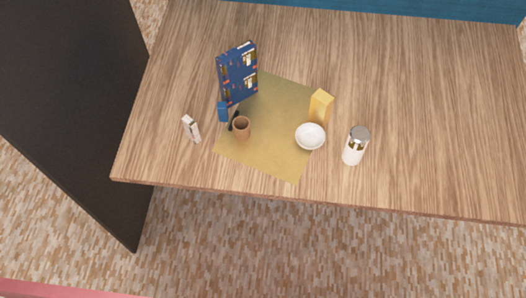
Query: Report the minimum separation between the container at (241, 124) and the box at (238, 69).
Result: 7.3 cm.
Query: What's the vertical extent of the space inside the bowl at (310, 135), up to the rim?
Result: 2.3 cm.
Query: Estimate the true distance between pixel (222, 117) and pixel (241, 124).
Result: 5.8 cm.
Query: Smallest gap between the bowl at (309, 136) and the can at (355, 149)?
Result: 5.8 cm.
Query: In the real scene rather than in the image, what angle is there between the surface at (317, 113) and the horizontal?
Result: 90 degrees.
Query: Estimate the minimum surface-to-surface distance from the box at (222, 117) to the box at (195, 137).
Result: 7.8 cm.
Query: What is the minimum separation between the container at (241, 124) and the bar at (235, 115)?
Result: 0.8 cm.
